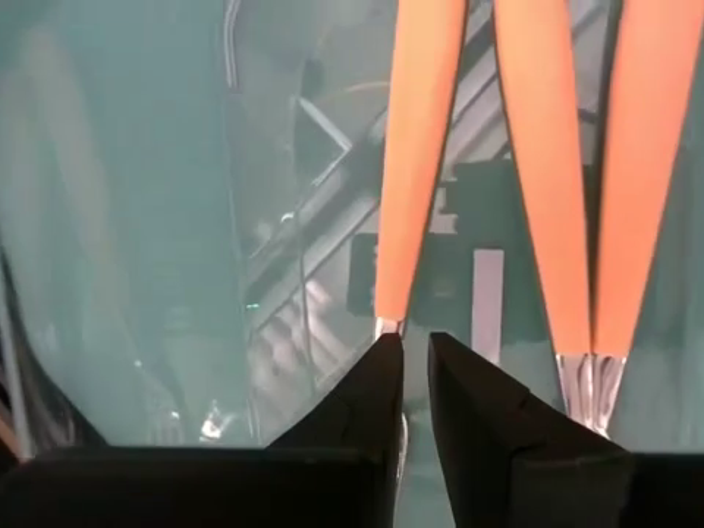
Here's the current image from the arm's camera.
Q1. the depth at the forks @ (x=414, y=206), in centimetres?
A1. Roughly 14.6 centimetres.

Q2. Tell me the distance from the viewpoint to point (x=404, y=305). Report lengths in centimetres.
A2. It's roughly 15.2 centimetres from the lens.

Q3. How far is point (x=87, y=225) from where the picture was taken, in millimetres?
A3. About 193 millimetres.

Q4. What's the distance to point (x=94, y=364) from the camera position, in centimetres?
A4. 20.0 centimetres.

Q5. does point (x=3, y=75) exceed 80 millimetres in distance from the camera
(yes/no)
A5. Yes

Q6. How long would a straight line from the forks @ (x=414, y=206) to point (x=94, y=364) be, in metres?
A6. That's roughly 0.149 metres.

